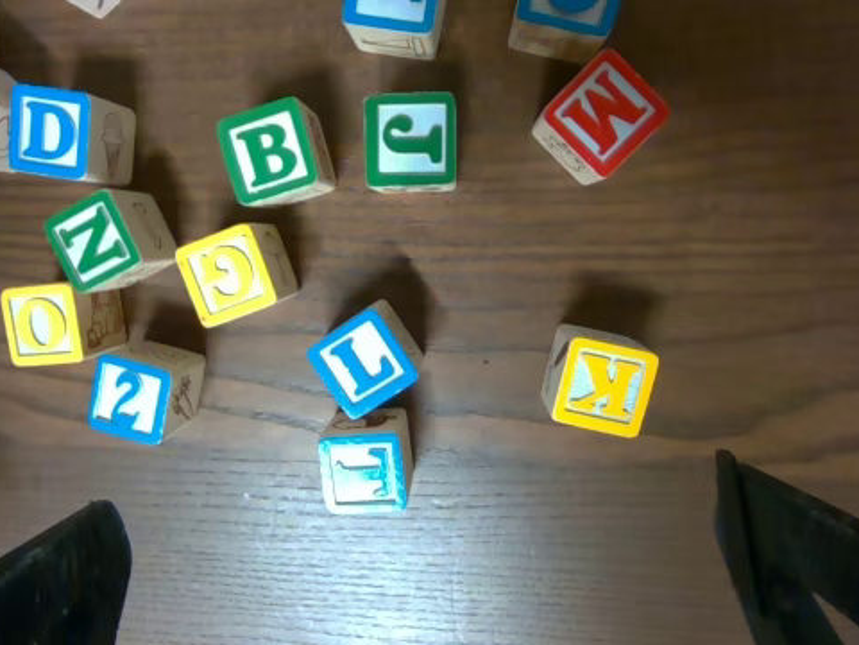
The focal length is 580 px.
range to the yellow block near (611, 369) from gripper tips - 12.4 centimetres
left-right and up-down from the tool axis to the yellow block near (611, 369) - right: 7.0 centimetres / down: 2.5 centimetres
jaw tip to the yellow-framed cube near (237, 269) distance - 13.3 centimetres
